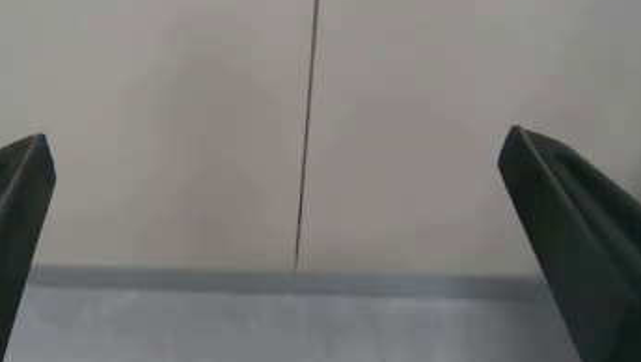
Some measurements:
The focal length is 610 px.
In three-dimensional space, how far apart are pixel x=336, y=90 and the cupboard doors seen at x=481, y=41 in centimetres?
14.7 centimeters
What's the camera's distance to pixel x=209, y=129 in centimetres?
66.8 centimeters
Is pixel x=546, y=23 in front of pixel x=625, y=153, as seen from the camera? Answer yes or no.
yes
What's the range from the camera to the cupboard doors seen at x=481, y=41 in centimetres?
61.7 centimeters
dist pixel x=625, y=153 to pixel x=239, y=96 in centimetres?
43.5 centimeters
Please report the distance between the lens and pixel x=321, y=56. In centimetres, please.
61.7 centimeters
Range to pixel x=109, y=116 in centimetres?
64.5 centimeters
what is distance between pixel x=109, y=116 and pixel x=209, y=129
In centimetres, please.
11.2 centimeters
